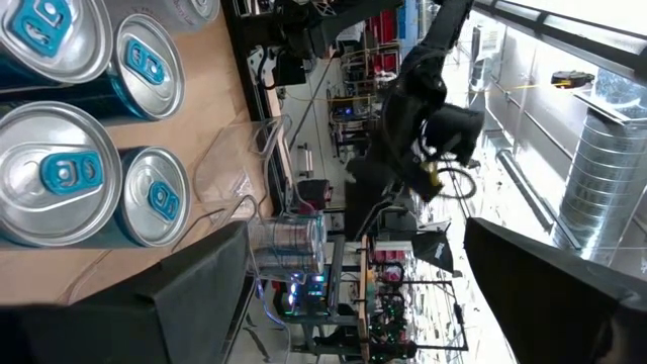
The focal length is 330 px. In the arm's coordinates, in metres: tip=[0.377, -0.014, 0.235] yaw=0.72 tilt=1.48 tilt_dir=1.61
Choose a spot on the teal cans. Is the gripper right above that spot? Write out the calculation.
Teal cans: at (61, 182)
Where the gripper would land: (76, 250)
Gap right in the image ≈ -0.017 m
Gap up in the image ≈ 0.020 m
Image right, in the arm's axes = (cos(yaw), sin(yaw)) = (cos(0.72), sin(0.72)) = (0.752, 0.659)
Image up, in the arm's axes = (-sin(yaw), cos(yaw)) = (-0.659, 0.752)
Move = gap right × image right + gap up × image up = -0.017 × (0.752, 0.659) + 0.020 × (-0.659, 0.752) = (-0.026, 0.004) m
New position = tip + move = (0.377, -0.014) + (-0.026, 0.004) = (0.351, -0.010) m
Distance to move = √((-0.026)² + 0.004²) = 0.026 m
Lined up (within 0.02 m)? 0.026 ≥ 0.02, so no
